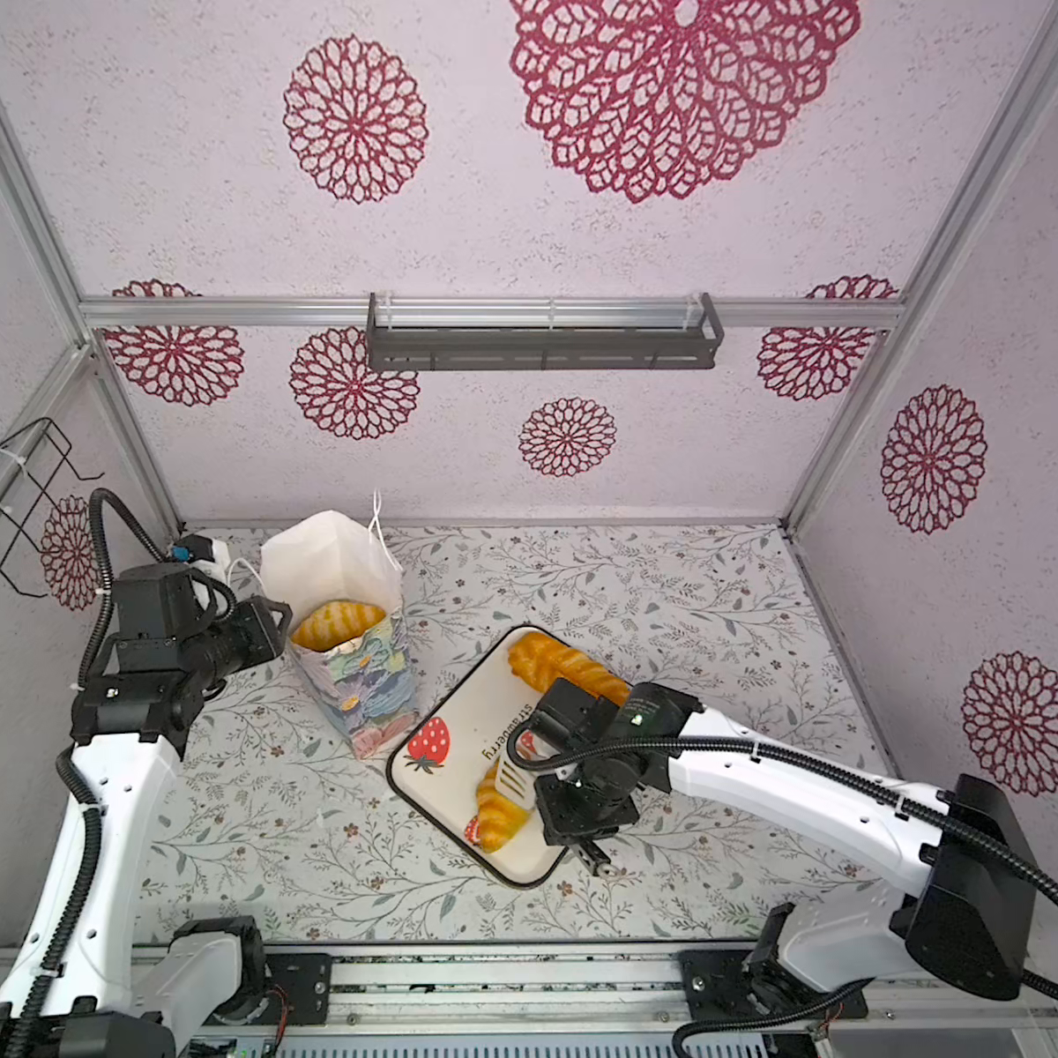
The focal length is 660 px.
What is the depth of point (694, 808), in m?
0.90
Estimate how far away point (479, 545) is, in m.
1.21
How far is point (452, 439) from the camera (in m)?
1.16
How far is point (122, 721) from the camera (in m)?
0.49
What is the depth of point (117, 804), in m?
0.46
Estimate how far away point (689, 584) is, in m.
1.15
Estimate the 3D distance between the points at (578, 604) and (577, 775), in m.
0.50
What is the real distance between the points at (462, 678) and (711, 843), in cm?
41.0
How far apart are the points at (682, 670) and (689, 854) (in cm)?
28.7
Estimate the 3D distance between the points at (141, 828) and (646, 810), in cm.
66.2
